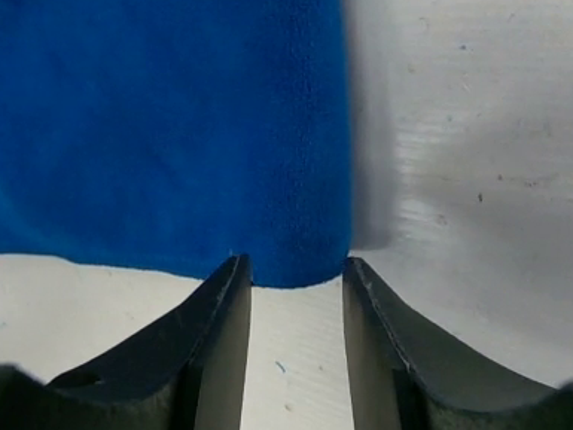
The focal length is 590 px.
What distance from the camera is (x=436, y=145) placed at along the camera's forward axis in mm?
169

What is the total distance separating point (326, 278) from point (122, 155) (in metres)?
0.10

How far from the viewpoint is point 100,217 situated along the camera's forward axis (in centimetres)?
24.5

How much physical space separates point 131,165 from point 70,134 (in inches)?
1.44

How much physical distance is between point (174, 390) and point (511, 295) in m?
0.12

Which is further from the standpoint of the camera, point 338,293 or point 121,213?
point 121,213

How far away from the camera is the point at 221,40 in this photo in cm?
19.4

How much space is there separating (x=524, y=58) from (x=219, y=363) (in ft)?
0.36

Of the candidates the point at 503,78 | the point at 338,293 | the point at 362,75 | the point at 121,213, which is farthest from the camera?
the point at 121,213

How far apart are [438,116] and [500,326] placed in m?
0.07

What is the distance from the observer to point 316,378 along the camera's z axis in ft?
0.73

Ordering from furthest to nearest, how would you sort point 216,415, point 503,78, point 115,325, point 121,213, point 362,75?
point 115,325
point 121,213
point 362,75
point 503,78
point 216,415

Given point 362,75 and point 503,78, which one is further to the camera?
point 362,75

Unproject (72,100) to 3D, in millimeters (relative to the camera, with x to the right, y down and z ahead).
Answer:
(-88, -47, 241)

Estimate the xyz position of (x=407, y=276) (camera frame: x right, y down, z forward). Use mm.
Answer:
(38, 19, 187)

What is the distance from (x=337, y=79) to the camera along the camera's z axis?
17.2 cm

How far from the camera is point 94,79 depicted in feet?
0.76

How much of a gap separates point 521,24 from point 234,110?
0.09 metres

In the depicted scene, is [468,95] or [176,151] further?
[176,151]

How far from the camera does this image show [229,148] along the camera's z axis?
20.0cm

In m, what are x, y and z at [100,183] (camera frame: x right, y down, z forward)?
(-0.077, -0.013, 0.243)

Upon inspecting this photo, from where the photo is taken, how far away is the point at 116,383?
0.07 m

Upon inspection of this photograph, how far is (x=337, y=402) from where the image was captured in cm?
21.9
